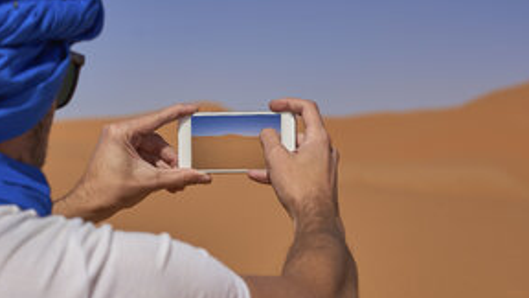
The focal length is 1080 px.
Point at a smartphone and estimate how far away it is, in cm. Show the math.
Location: (230, 140)
Endpoints: (179, 148), (296, 131)
Size in pixels = √((296 − 179)² + (148 − 131)²) = 118 px
Physical size ≈ 13.9 cm
Depth = focal length × physical size ÷ size in pixels = 1080 × 13.9 ÷ 118 = 127.2 cm
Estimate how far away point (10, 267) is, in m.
0.791
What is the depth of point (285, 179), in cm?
108.5
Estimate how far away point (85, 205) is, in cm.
129.6
